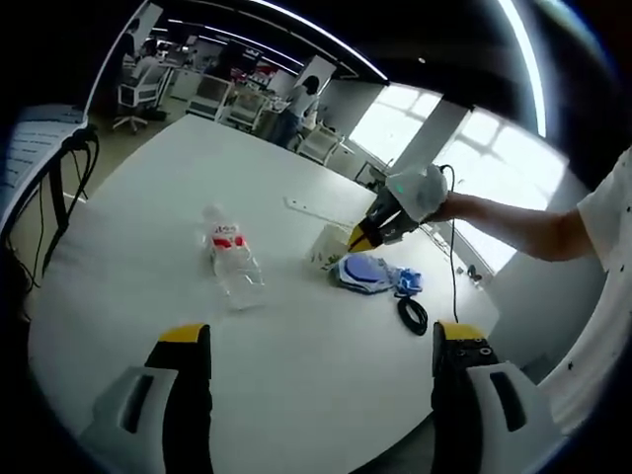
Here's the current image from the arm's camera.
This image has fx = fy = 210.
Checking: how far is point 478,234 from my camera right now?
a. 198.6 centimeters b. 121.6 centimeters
a. 198.6 centimeters
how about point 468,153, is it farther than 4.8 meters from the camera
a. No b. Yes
a. No
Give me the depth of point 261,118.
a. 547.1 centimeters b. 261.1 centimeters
b. 261.1 centimeters
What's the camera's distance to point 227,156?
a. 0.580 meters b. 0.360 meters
a. 0.580 meters
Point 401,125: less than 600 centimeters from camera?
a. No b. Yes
b. Yes
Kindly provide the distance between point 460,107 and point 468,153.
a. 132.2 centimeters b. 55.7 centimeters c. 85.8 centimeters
c. 85.8 centimeters
